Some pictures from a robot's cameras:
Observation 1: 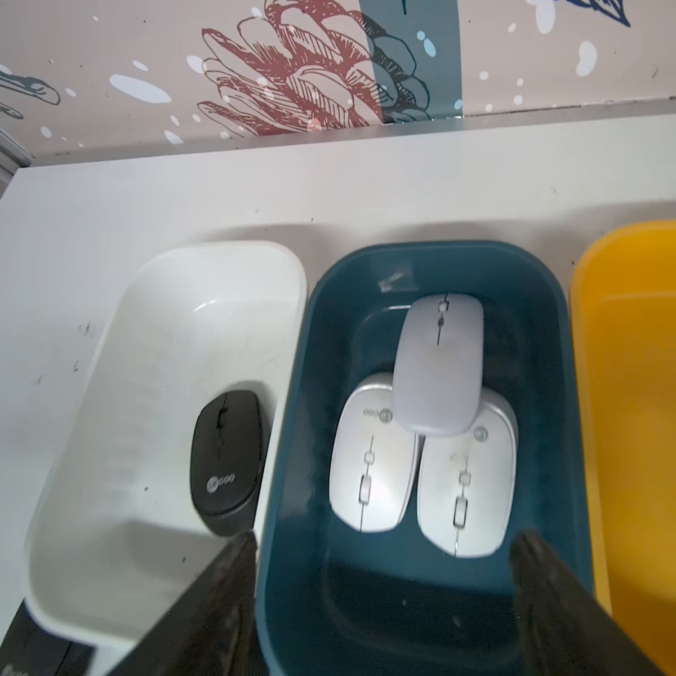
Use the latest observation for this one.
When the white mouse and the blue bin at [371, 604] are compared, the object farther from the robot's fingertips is the blue bin.
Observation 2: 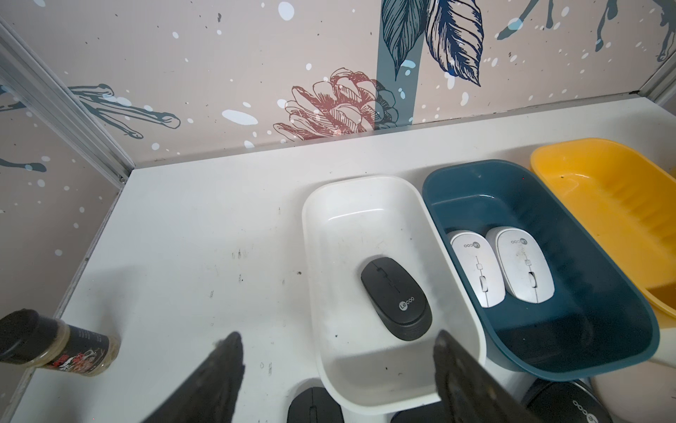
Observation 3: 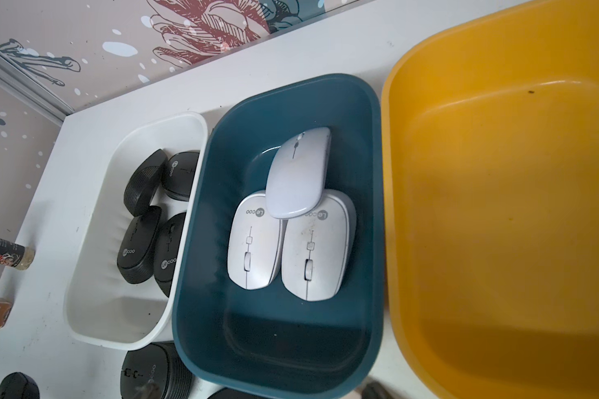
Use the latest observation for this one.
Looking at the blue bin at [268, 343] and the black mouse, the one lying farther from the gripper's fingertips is the black mouse.
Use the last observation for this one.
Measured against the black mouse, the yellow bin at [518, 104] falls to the right in the image.
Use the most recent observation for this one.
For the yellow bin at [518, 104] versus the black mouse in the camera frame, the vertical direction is up.
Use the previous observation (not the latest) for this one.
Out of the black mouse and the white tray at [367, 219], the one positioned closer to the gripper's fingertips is the black mouse.
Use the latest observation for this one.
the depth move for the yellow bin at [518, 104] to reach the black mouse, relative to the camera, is farther
